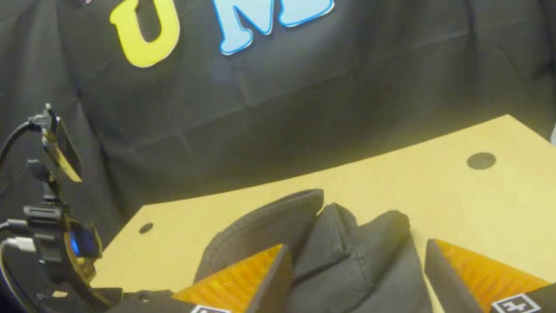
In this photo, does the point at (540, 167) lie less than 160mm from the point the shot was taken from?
No.

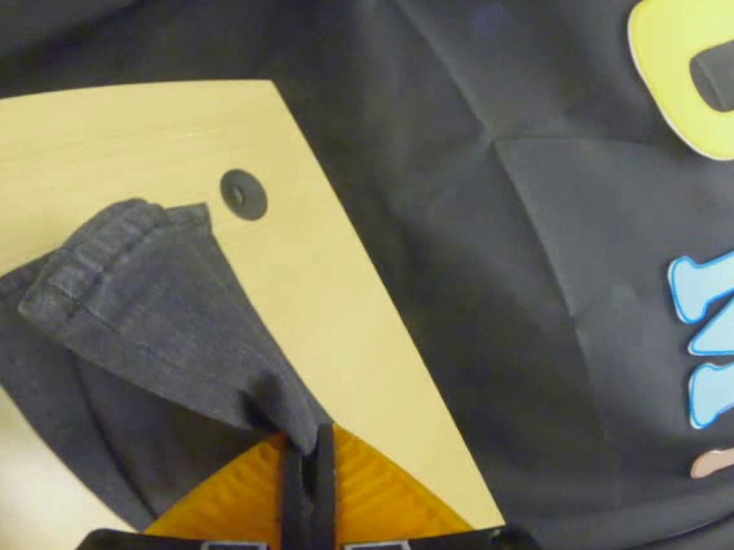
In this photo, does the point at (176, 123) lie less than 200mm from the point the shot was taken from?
No.

